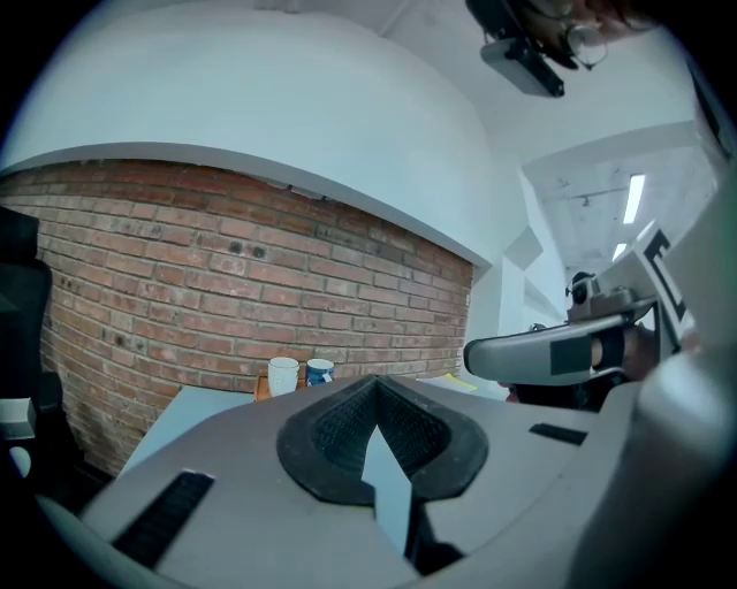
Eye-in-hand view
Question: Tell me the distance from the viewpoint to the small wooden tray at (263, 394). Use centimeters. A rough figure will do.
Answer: 36 centimeters.

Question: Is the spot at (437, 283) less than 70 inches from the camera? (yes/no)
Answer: Yes.

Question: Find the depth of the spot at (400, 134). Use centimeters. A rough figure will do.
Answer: 54 centimeters.

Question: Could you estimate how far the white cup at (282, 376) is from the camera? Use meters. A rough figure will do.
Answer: 0.36 meters.

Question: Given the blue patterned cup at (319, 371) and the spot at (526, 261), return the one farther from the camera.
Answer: The spot at (526, 261).

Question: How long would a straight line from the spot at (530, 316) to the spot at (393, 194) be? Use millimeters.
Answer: 2128 millimeters.

